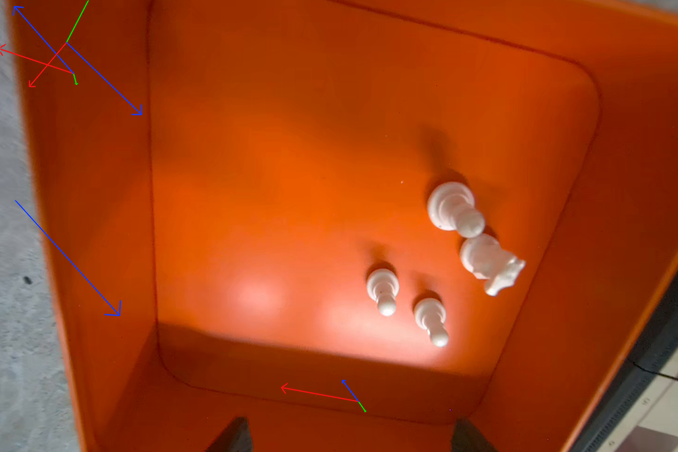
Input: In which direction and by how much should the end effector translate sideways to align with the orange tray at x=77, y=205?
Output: 8.2 cm to the left
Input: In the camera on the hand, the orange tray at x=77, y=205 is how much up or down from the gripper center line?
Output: 5.6 cm up
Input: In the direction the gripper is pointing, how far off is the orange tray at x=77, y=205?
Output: 3.2 cm
